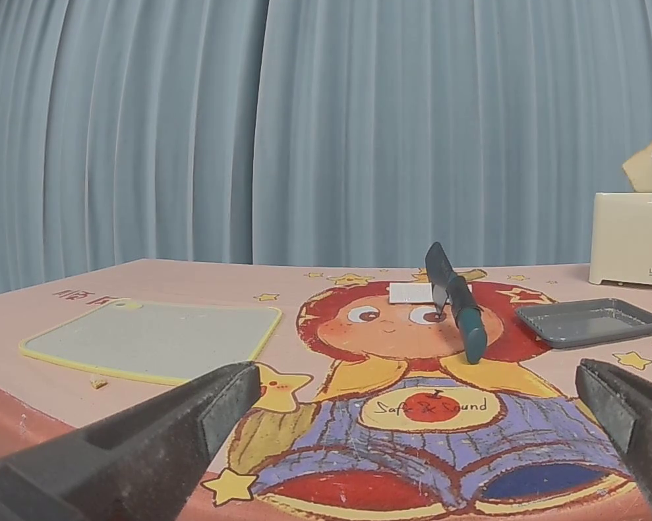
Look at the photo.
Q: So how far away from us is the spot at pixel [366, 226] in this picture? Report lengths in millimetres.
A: 1179 millimetres
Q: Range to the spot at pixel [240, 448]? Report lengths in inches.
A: 8.0 inches
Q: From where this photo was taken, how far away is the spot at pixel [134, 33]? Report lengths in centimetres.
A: 126.0 centimetres
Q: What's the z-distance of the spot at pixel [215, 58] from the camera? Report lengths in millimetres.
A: 1201 millimetres
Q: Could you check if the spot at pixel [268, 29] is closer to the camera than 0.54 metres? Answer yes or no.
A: no
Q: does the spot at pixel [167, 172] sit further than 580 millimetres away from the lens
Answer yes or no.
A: yes
